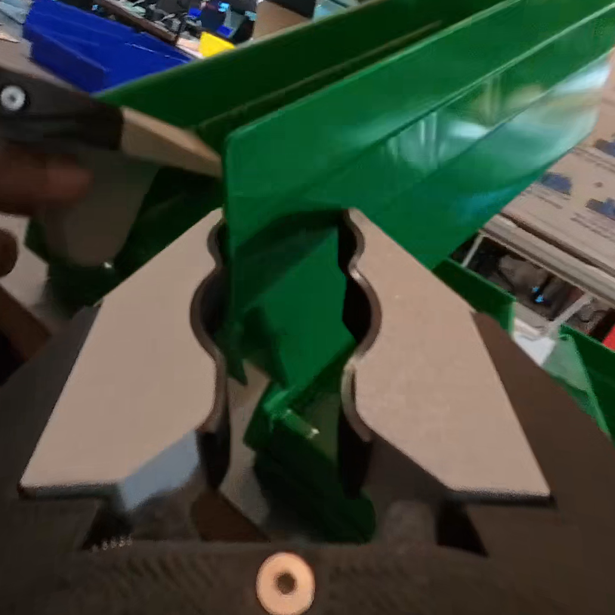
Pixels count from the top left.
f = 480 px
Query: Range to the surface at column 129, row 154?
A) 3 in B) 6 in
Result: B)
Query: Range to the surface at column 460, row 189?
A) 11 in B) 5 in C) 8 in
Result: C)
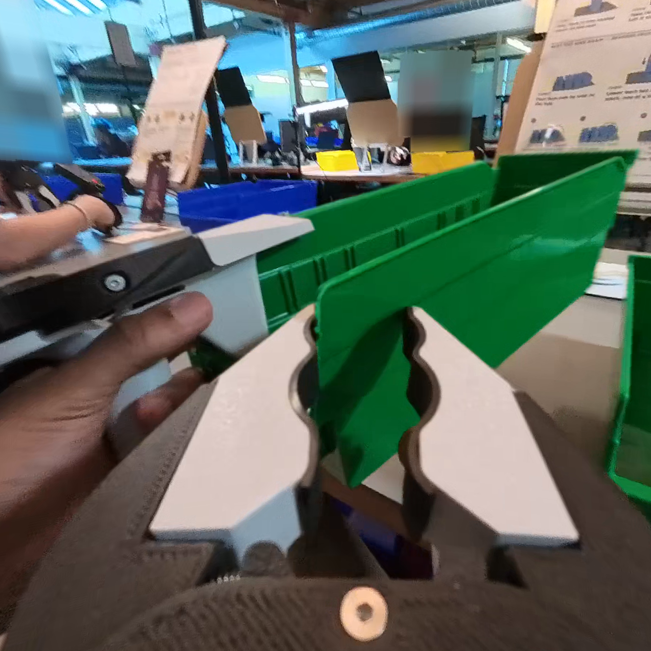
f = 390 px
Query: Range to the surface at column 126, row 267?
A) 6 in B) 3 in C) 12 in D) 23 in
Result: A)
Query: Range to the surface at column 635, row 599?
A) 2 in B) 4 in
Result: A)
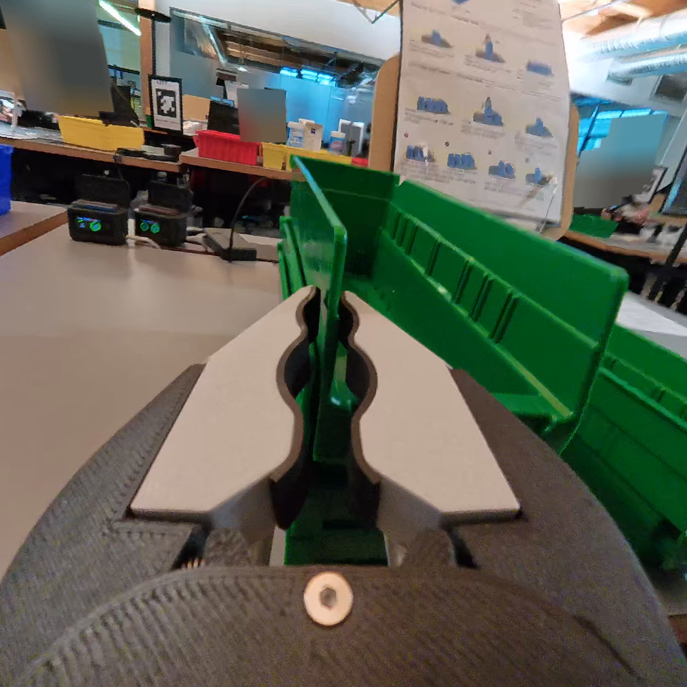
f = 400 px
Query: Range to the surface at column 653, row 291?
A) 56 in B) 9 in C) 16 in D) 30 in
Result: A)
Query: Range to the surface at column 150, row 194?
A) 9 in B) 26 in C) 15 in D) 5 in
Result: B)
